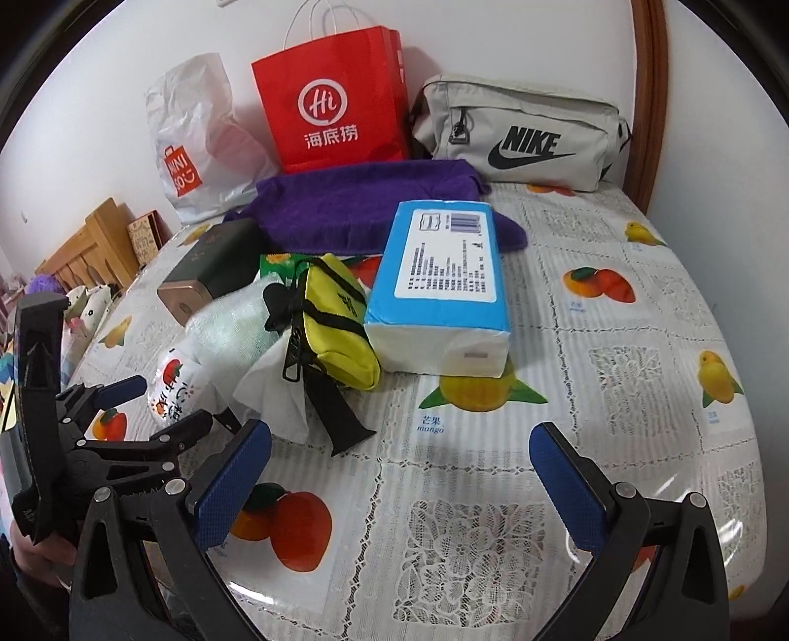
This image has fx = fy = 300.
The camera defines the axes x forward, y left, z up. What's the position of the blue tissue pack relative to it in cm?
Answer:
(18.2, -2.2, 1.8)
